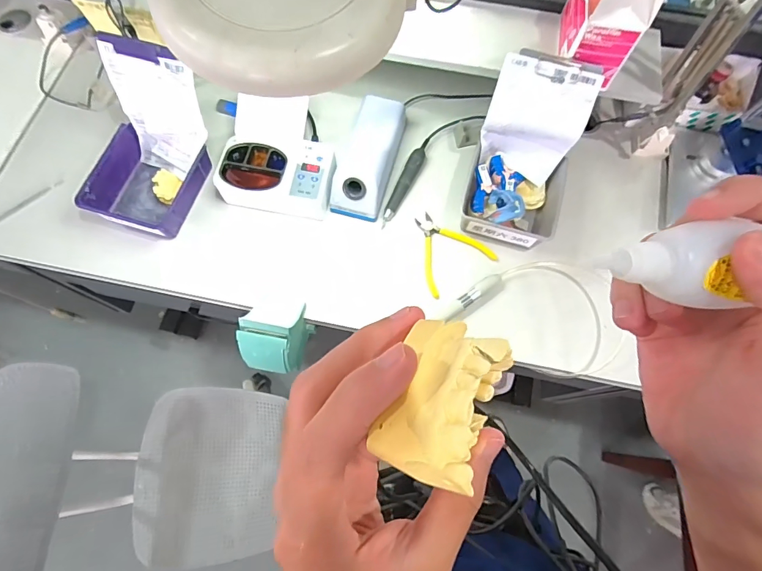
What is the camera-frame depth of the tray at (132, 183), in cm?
70.6
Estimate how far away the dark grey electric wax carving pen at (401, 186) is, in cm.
73.7
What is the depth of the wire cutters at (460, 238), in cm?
71.0
